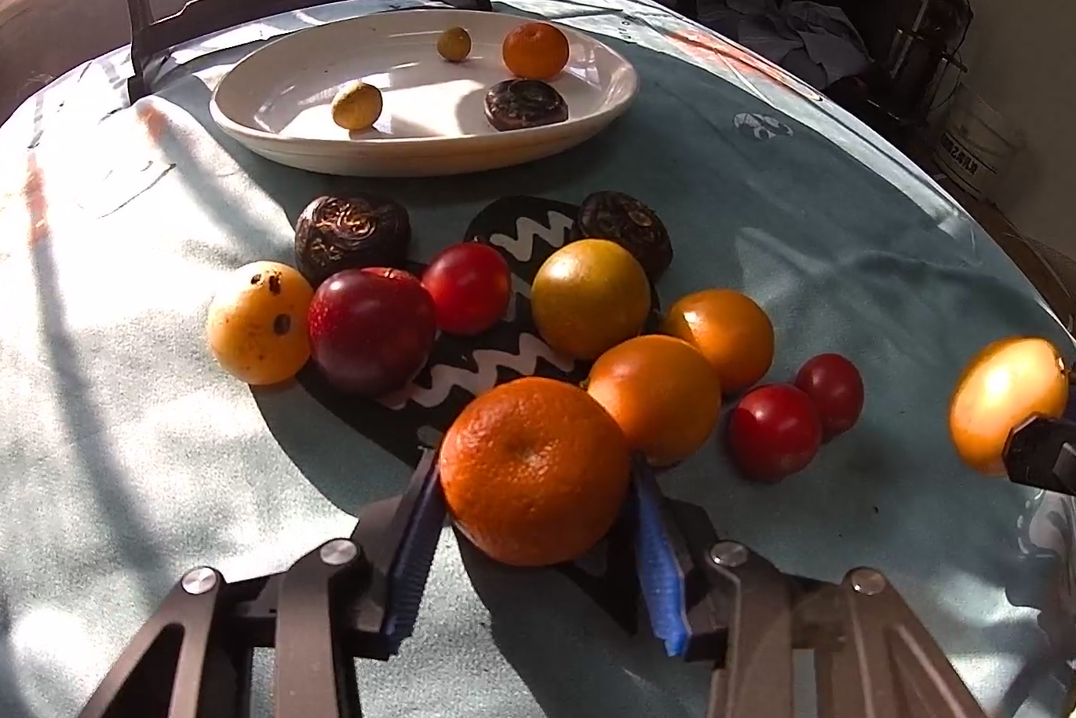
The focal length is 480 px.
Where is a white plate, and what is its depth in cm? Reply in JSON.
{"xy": [272, 104], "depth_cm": 24.4}
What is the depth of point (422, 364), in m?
0.141
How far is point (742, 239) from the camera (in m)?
0.208
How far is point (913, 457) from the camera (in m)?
0.149
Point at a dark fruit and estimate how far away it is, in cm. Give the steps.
Pixel: (373, 320)
Opposite edges: (367, 269), (378, 396)
Size in pixels = √((378 − 367)² + (396 − 269)²) = 127 px
True size ≈ 3.7 cm
Distance = focal length × true size ÷ size in pixels = 480 × 3.7 ÷ 127 = 14.0 cm
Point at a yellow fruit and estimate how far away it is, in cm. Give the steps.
Pixel: (591, 291)
Opposite edges: (536, 326), (640, 268)
Size in pixels = √((640 − 536)² + (326 − 268)²) = 119 px
True size ≈ 3.8 cm
Distance = focal length × true size ÷ size in pixels = 480 × 3.8 ÷ 119 = 15.3 cm
